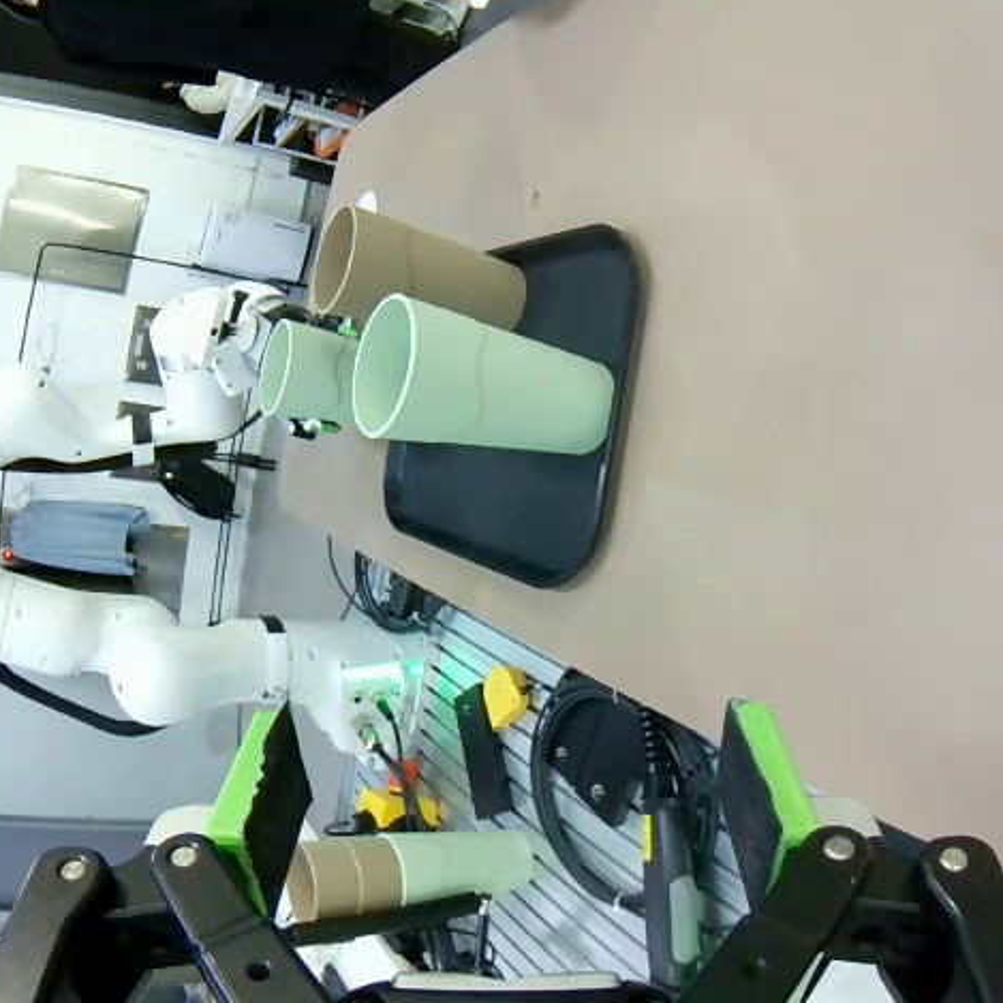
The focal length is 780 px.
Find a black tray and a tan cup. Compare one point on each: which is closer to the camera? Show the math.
Black tray: pixel (522, 512), depth ≈ 59.3 cm
Tan cup: pixel (371, 255), depth ≈ 53.0 cm
Compare the depths: 53.0 < 59.3
Closer: tan cup
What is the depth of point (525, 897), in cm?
77.5
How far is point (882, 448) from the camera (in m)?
0.346
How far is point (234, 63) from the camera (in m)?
2.015
